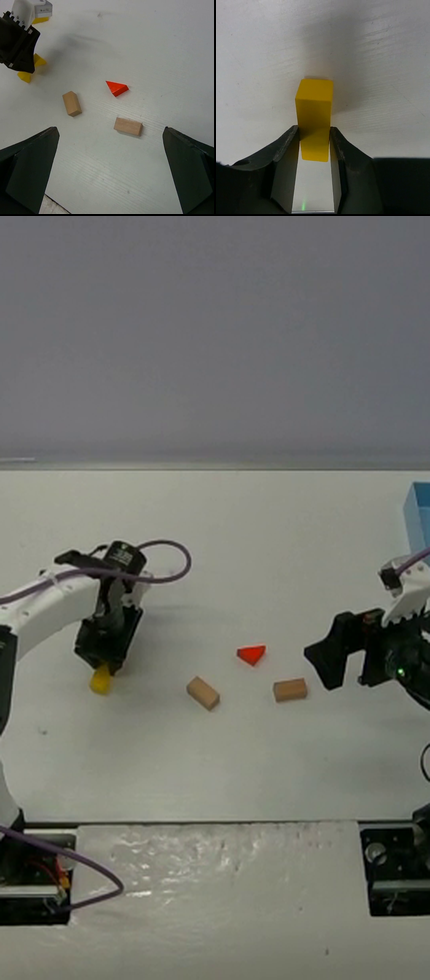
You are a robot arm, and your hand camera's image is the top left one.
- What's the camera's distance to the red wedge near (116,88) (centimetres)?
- Roughly 35.9 centimetres.
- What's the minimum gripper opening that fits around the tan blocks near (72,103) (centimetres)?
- Roughly 3.2 centimetres.
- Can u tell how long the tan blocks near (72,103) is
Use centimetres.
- Roughly 5.5 centimetres.
